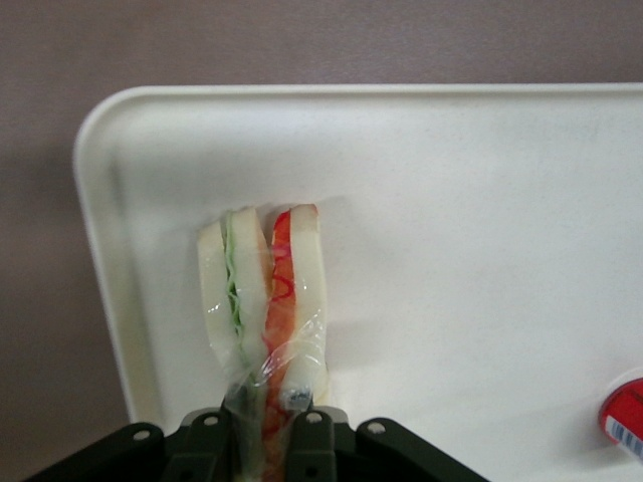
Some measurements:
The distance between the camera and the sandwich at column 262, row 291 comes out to 15.0 cm.
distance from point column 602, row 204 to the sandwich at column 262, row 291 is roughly 17.4 cm
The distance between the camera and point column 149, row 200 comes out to 17.6 cm.
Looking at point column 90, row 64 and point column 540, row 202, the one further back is point column 540, row 202.
